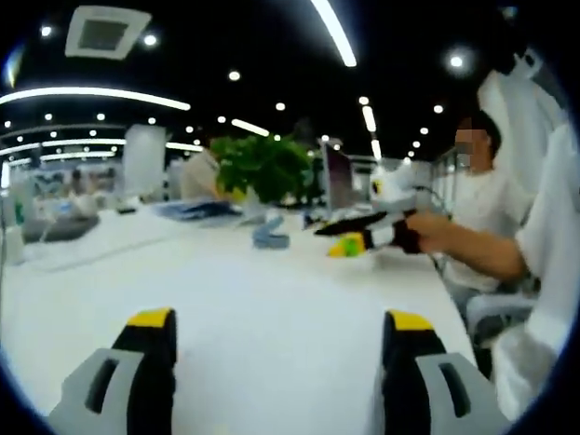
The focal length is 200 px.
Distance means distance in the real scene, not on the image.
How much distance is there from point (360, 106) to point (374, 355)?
15.129ft

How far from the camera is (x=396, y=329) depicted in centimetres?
8.0

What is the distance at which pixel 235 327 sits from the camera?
0.142 metres

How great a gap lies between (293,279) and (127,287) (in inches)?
8.14

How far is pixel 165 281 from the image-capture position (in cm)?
19.4

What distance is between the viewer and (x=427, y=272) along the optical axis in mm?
261

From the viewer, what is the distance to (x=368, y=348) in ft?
0.393

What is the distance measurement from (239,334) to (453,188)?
17.419 feet

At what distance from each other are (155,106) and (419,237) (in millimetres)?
5473

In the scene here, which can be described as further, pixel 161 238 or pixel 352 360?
pixel 161 238

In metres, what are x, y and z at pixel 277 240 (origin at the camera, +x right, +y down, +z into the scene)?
(-0.021, 0.041, 0.351)

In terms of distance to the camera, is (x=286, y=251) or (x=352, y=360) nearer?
(x=352, y=360)

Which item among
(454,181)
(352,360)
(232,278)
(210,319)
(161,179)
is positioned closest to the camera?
(352,360)

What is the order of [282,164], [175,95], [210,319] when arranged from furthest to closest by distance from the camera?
[175,95] > [282,164] > [210,319]

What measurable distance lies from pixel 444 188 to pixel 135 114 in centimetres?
836.8

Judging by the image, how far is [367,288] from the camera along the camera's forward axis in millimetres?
220

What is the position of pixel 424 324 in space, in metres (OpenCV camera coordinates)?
(0.075, 0.058, 0.079)

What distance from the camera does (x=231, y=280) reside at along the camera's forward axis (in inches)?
8.79

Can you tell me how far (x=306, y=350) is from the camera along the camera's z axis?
0.122 m

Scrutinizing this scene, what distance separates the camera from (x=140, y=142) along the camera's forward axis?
3747mm

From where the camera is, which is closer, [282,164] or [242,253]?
[242,253]

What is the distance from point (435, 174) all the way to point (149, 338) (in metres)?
6.549

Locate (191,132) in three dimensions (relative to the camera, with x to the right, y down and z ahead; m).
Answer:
(-2.878, -2.501, 4.950)
